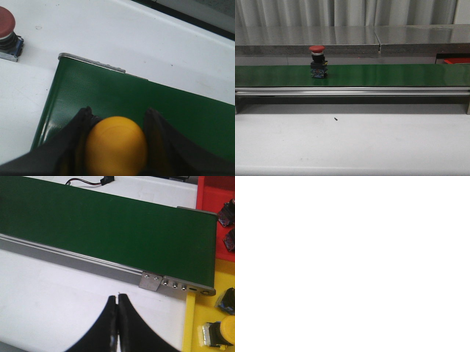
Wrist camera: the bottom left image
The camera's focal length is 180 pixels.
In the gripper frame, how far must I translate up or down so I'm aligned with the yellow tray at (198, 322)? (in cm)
14.3 down
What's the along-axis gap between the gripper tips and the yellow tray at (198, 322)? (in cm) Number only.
16.2
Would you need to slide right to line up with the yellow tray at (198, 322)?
yes
